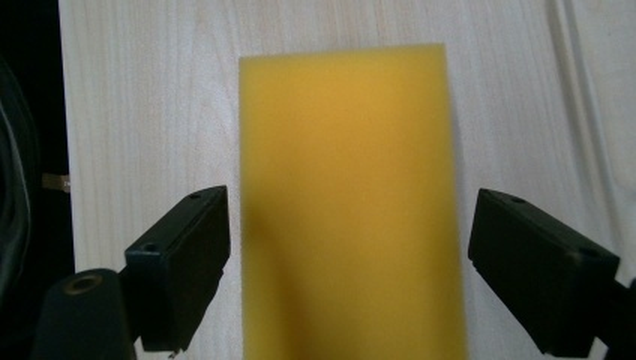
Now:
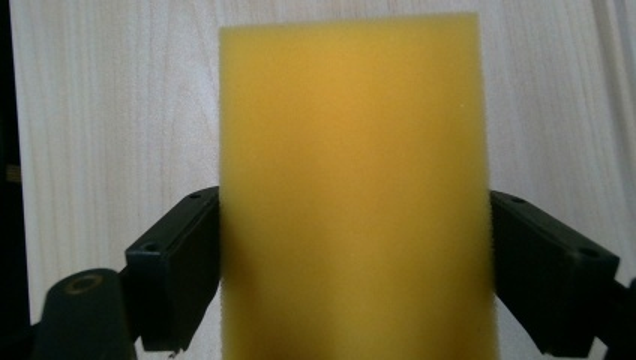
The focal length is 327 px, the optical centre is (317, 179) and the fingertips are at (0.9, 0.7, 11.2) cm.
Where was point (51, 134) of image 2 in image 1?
[94, 144]
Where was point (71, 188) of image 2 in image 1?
[111, 190]
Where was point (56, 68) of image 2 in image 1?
[99, 89]
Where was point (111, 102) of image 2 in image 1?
[145, 117]
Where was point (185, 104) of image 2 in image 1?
[206, 117]
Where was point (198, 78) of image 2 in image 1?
[218, 96]
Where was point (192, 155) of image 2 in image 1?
[213, 161]
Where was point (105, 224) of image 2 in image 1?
[140, 220]
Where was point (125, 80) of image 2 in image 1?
[156, 98]
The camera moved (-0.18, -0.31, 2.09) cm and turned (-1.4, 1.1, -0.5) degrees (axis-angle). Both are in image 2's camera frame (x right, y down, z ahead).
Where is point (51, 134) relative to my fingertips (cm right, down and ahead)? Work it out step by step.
Same point in image 1: (94, 144)
Lens distortion: small
With the camera's turn undone = (94, 144) rotated by (1.4, -1.1, 0.5) degrees = (84, 133)
Shift in x = 84 - 51 = 33 px
Pixels from centre = 84 - 317 = -233 px
Depth = (focal length * move right - pixels from centre * move ahead) / shift = (327 * (-0.18) - (-233) * 2.09) / 33 = (-58.86 - (-486.97)) / 33 = 428.11 / 33 = 13.0 cm
Right of the camera = (x - centre x) * depth / focal length = (51 - 317) * 13.0 / 327 = -10.6 cm
Down from the camera = (y - centre y) * depth / focal length = (134 - 179) * 13.0 / 327 = -1.8 cm
Offset = (right, down, depth) - fingertips = (-10.6, -1.8, 13.0) - (0.9, 0.7, 11.2) = (-11.5, -2.5, 1.8) cm
If I closed now, would that point be between the fingertips? no
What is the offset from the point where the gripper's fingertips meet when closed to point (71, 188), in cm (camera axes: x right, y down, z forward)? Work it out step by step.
Same point in image 1: (111, 190)
Lens distortion: small
With the camera's turn undone = (111, 190) rotated by (1.4, -1.1, 0.5) degrees = (102, 180)
Shift in x = 102 - 71 = 31 px
Pixels from centre = 102 - 317 = -215 px
Depth = (focal length * move right - pixels from centre * move ahead) / shift = (327 * (-0.18) - (-215) * 2.09) / 31 = (-58.86 - (-449.35)) / 31 = 390.49 / 31 = 12.6 cm
Right of the camera = (x - centre x) * depth / focal length = (71 - 317) * 12.6 / 327 = -9.5 cm
Down from the camera = (y - centre y) * depth / focal length = (188 - 179) * 12.6 / 327 = 0.3 cm
Offset = (right, down, depth) - fingertips = (-9.5, 0.3, 12.6) - (0.9, 0.7, 11.2) = (-10.4, -0.4, 1.4) cm
If I closed now, would that point be between the fingertips? no
